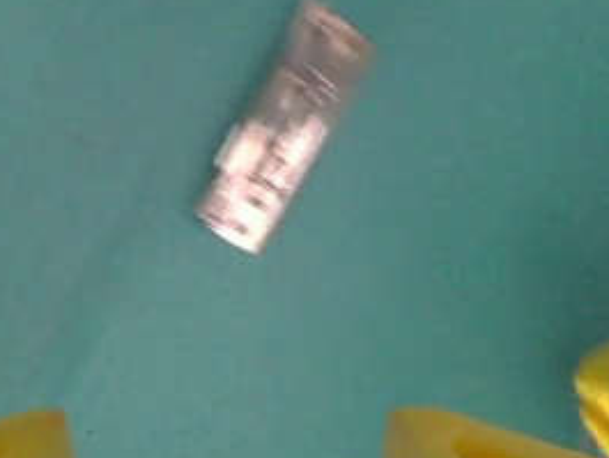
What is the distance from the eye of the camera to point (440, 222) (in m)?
0.400

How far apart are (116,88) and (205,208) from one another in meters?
0.057

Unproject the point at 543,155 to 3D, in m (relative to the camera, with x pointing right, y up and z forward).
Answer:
(0.108, 0.034, 0.425)

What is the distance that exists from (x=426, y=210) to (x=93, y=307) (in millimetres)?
150

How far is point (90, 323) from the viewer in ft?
1.079

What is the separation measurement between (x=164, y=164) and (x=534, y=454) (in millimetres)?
266

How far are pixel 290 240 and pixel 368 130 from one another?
2.25 inches

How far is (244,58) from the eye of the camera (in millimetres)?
347

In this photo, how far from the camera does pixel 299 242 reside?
36.7cm

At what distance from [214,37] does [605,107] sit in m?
0.204

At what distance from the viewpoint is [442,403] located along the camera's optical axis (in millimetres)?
410

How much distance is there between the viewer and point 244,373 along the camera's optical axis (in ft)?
1.187

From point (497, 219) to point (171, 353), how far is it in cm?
16.1

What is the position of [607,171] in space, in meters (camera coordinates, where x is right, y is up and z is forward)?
(0.143, 0.028, 0.446)

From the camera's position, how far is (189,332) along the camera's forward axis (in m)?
0.348

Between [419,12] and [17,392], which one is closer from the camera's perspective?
[17,392]

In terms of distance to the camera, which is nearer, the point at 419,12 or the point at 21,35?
the point at 21,35

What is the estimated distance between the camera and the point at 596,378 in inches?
14.76

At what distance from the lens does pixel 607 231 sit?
0.449 meters

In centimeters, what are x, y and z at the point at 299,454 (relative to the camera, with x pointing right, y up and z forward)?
(-0.3, -8.9, 37.8)

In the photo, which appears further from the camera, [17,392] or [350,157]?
[350,157]
